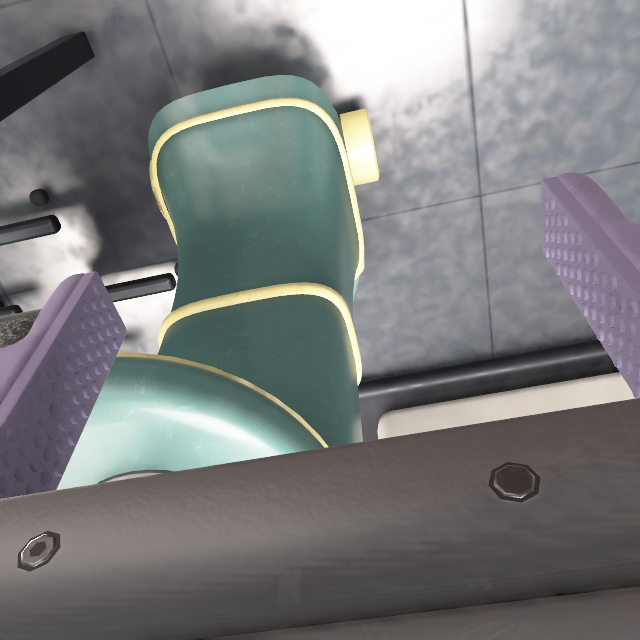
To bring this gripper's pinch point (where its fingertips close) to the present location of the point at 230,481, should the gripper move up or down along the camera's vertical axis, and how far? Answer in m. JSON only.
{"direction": "down", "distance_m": 0.033}

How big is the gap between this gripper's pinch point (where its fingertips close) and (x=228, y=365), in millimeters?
580

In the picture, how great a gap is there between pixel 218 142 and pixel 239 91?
9.1 centimetres

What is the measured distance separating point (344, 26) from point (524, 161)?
0.49 meters

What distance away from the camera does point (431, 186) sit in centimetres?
136.7

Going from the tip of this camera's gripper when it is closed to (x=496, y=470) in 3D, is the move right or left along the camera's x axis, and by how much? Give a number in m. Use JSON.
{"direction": "right", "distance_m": 0.018}

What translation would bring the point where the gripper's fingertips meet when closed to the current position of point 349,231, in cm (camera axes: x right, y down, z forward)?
(5.4, -14.4, 92.4)

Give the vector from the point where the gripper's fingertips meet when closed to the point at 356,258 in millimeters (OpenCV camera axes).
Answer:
(69, -101, 974)

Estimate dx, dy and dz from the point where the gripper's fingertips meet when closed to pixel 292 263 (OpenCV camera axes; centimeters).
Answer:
(-4.0, -6.8, 72.9)

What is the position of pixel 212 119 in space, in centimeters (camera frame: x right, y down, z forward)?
(-18.0, -33.6, 100.5)

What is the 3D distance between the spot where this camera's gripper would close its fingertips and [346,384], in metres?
0.57

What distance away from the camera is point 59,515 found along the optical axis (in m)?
0.07

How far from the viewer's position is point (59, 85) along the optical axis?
1.24m

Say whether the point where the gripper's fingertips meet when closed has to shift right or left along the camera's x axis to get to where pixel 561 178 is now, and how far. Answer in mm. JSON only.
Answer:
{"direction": "right", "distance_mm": 55}

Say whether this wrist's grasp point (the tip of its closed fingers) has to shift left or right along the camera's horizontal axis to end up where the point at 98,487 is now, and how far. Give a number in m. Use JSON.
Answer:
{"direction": "left", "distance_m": 0.025}

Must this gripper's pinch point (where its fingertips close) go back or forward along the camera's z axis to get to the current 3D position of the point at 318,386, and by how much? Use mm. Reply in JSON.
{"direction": "forward", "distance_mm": 515}

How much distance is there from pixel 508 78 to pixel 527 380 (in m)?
0.79

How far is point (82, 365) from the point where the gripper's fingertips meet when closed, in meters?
0.06

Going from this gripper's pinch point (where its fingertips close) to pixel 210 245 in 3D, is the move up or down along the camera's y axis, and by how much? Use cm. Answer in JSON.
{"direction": "up", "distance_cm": 10.4}

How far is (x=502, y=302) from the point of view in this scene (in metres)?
1.55
